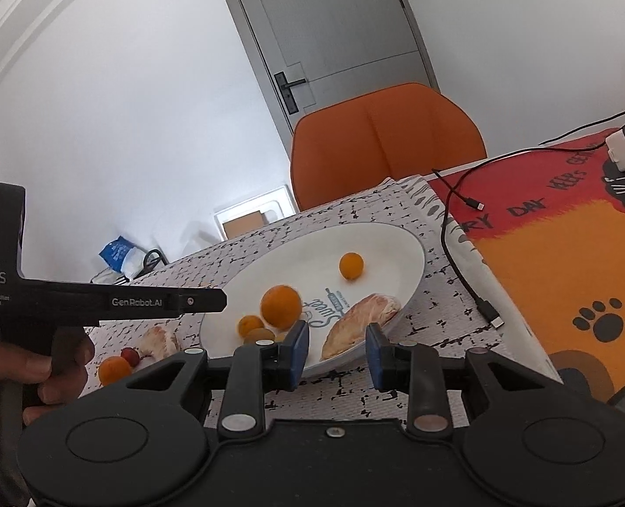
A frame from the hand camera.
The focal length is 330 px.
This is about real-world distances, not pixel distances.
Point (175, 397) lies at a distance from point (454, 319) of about 208 millimeters.
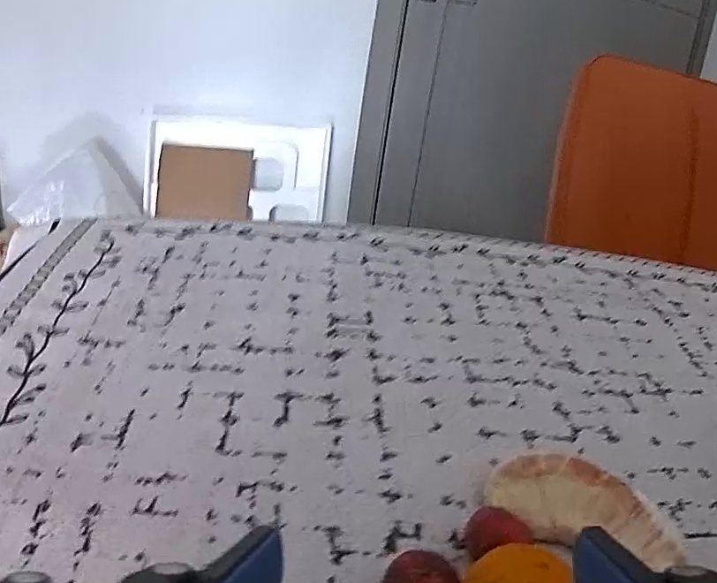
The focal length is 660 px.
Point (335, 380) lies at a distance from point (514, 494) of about 107 millimeters.
